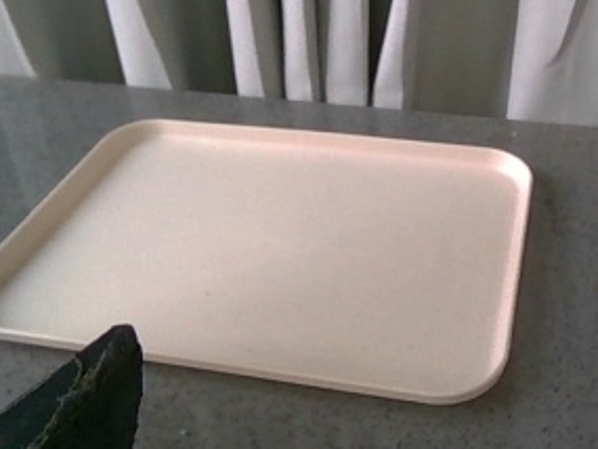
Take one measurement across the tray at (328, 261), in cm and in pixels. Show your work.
True size ≈ 30.8 cm
Edge pixels: (27, 216), (517, 283)
Size in pixels = √((517 - 27)² + (283 - 216)²) = 495 px
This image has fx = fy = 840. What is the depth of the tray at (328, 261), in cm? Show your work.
Depth = focal length × true size / size in pixels = 840 × 30.8 / 495 = 52.3 cm
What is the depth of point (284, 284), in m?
0.481
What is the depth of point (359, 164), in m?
0.590
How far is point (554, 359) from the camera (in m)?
0.431
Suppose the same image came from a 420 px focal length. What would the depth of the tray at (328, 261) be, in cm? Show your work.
Depth = focal length × true size / size in pixels = 420 × 30.8 / 495 = 26.1 cm
